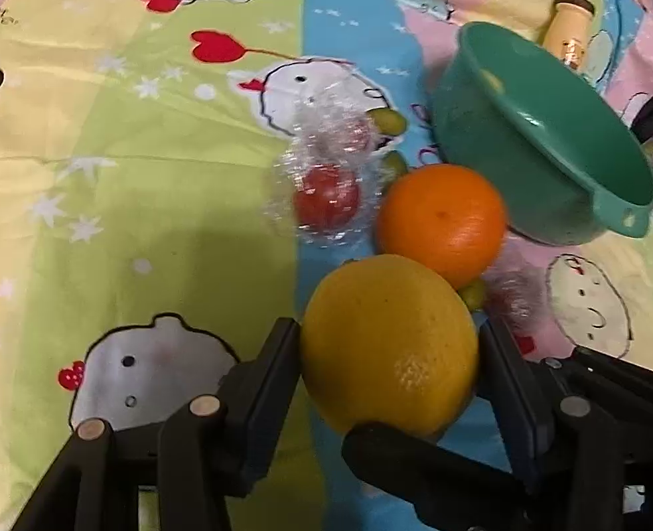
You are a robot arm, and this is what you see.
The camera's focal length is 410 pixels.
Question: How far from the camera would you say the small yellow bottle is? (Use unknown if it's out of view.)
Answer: 16.7 inches

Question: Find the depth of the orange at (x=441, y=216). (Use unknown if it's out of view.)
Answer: 7.0 inches

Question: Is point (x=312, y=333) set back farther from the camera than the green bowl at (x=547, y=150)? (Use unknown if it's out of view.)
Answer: no

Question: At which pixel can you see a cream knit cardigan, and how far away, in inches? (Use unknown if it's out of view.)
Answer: unknown

